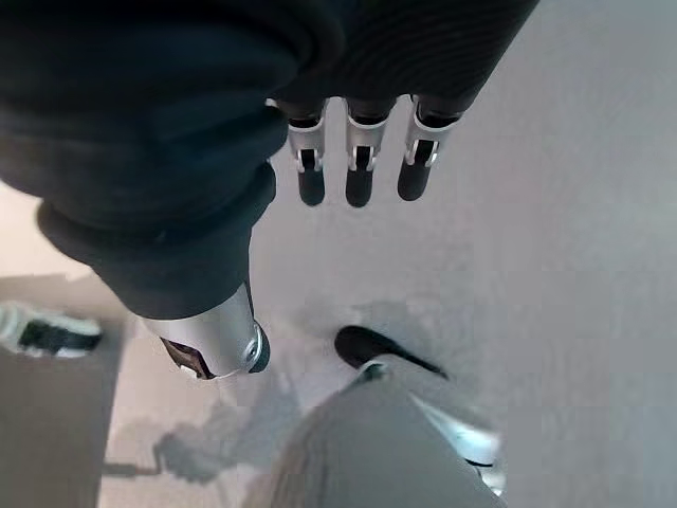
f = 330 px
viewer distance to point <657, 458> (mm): 479
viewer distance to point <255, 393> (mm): 585
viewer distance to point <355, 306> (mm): 594
